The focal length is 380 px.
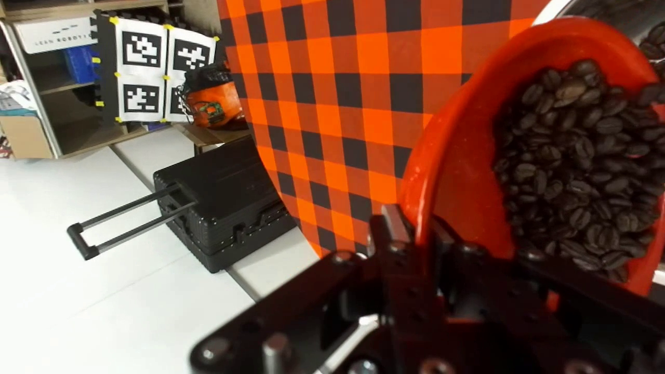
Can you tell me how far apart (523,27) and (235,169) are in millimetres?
1391

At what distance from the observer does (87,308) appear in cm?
140.0

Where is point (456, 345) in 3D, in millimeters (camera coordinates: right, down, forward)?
(25, 32, 78)

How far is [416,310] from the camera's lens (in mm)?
91

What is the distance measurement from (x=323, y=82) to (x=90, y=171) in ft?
6.619

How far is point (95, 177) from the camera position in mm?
2010

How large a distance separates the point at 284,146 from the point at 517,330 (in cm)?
55.0

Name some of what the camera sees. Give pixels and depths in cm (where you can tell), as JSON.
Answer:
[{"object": "red bowl", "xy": [462, 198], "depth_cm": 20.3}, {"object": "metal bowl", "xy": [619, 12]}]

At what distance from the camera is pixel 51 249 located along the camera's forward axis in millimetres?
1596

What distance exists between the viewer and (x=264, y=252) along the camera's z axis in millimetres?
1737

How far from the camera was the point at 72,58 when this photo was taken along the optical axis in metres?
1.838

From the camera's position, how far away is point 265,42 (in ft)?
1.773

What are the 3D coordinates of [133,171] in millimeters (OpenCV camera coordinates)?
(-1099, -87, 2101)

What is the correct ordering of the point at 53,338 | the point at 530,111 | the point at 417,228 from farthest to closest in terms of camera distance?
the point at 53,338
the point at 530,111
the point at 417,228

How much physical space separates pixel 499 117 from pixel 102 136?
2.548m

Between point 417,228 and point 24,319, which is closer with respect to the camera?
point 417,228

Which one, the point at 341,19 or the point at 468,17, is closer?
the point at 468,17

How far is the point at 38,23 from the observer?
1.607 meters
